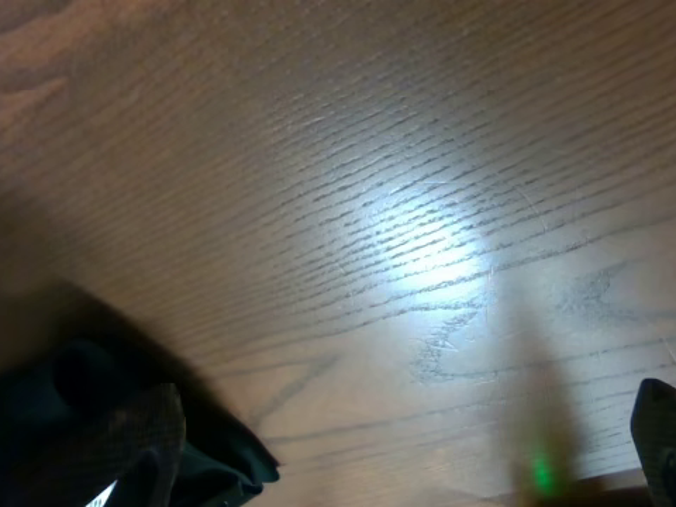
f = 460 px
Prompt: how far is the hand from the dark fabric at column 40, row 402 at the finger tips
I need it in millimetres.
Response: approx. 275 millimetres

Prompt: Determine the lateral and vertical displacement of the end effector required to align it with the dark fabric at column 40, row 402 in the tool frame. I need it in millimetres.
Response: left by 212 millimetres, down by 118 millimetres

